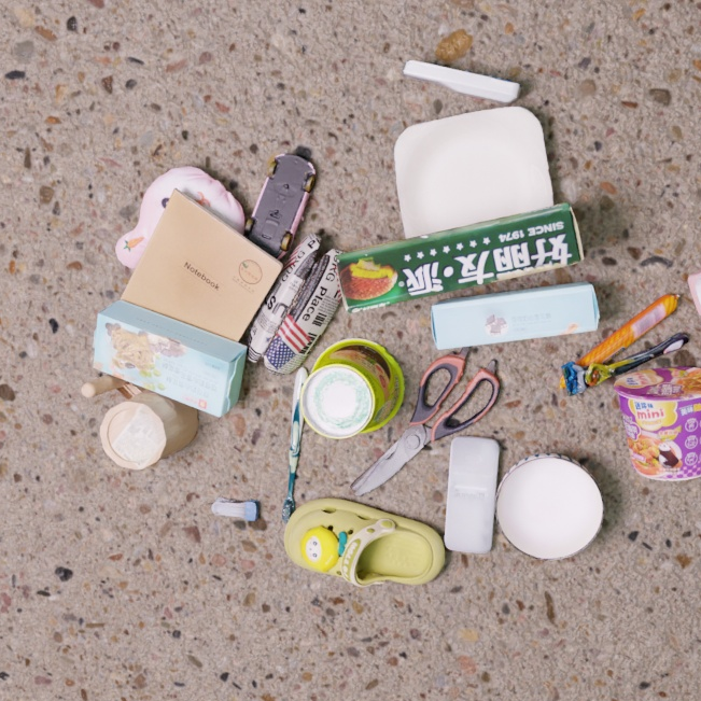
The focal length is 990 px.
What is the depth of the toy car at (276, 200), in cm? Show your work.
Edges: (298, 154), (264, 250)
Physical size ~ 11.5 cm
Apparent size = sqrt((298 - 264)**2 + (250 - 154)**2) = 102 px
Distance = focal length * physical size / apparent size = 990 * 11.5 / 102 = 111.6 cm
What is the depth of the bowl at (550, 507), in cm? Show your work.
Edges: (496, 506), (603, 506)
Physical size ~ 12.0 cm
Apparent size = 603 - 496 = 107 px
Distance = focal length * physical size / apparent size = 990 * 12.0 / 107 = 111.0 cm
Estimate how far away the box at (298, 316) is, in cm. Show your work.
Edges: (337, 250), (264, 366)
Physical size ~ 15.6 cm
Apparent size = sqrt((337 - 264)**2 + (366 - 250)**2) = 137 px
Distance = focal length * physical size / apparent size = 990 * 15.6 / 137 = 112.7 cm
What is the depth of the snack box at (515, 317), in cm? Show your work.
Edges: (431, 326), (598, 305)
Physical size ~ 18.2 cm
Apparent size = sqrt((598 - 431)**2 + (326 - 305)**2) = 168 px
Distance = focal length * physical size / apparent size = 990 * 18.2 / 168 = 107.2 cm
